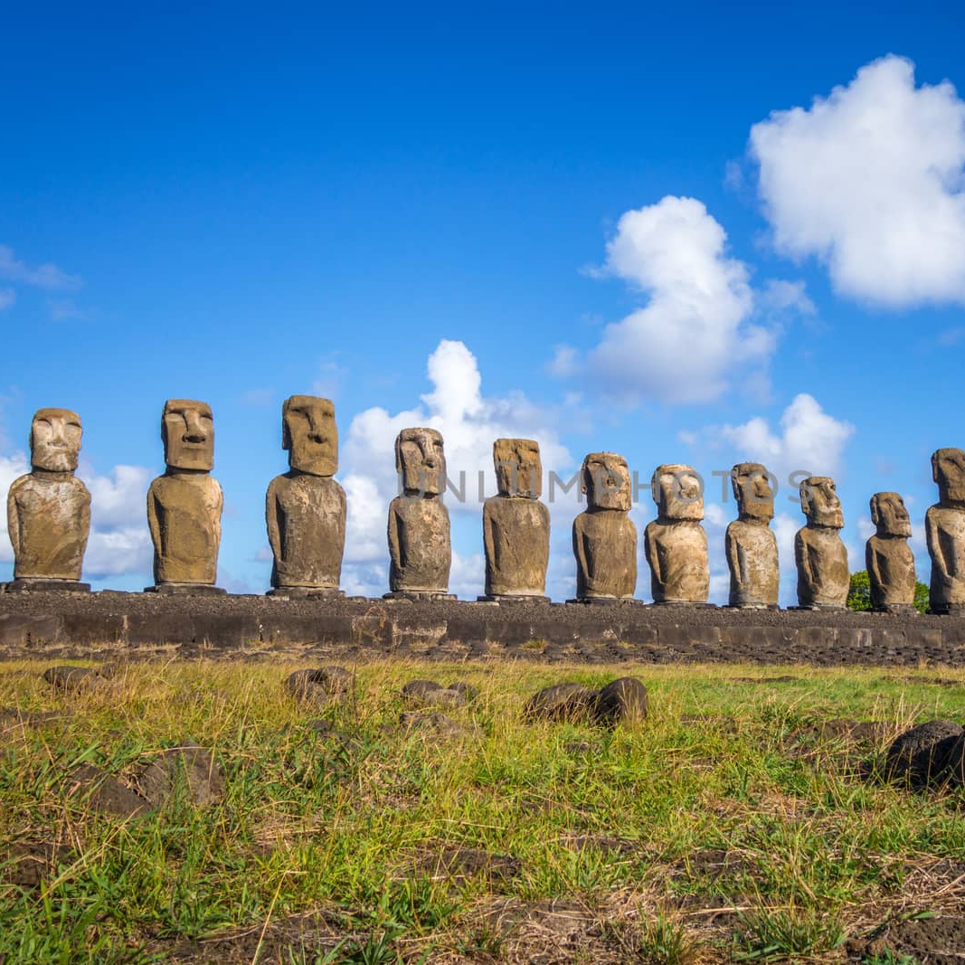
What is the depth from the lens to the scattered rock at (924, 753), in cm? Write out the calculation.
Edge pixels: (885, 776), (963, 729)
True size across the line of sight ≈ 40.7 cm
Apparent size = √((963 - 885)² + (776 - 729)²) = 91 px
Focal length ≈ 1120 px
Depth = focal length · true size / apparent size = 1120 · 40.7 / 91 = 500.9 cm
